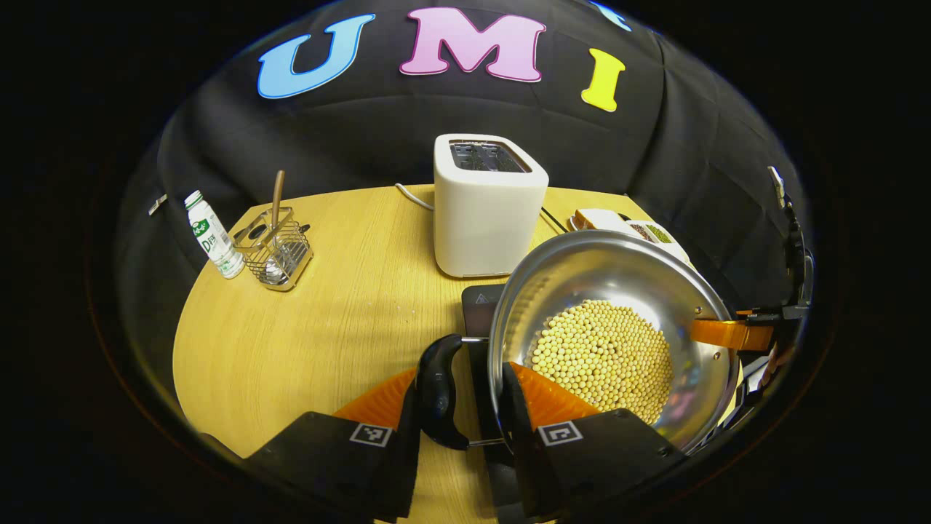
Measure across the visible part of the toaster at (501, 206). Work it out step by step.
Real span ≈ 11.9 cm
Opposite edges: (433, 206), (542, 206)
Span in pixels = 542 − 433 = 109 px
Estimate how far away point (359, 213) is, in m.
0.44
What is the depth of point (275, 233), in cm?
23.9
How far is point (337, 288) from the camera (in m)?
0.31
